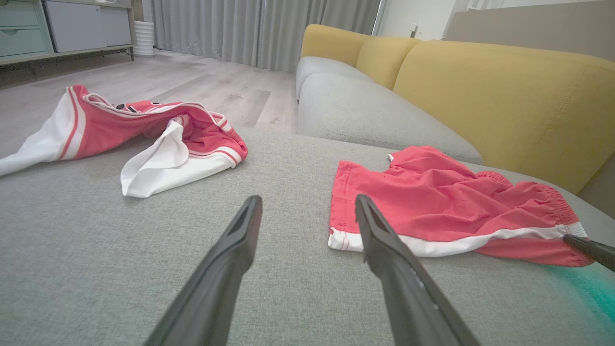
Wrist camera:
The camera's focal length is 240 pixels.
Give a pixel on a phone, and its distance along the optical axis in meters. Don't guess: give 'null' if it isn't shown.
null

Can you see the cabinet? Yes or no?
Yes.

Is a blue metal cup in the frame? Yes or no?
No.

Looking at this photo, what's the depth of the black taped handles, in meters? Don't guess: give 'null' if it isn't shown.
null

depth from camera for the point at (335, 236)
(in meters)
About 0.23 meters.

